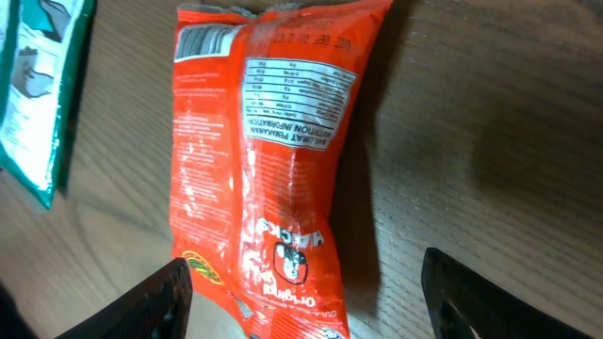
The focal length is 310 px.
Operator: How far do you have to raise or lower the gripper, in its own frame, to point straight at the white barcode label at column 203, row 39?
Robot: up by 0.067 m
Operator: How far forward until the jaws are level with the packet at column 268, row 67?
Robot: 0.047 m
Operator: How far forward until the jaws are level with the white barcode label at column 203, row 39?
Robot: 0.072 m
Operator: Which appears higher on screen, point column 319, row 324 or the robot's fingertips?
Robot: the robot's fingertips
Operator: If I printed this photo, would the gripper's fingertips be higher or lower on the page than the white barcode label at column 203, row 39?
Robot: lower
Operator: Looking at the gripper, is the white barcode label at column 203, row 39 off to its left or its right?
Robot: left
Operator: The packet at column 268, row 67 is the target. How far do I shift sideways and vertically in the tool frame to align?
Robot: left by 0.011 m / up by 0.058 m
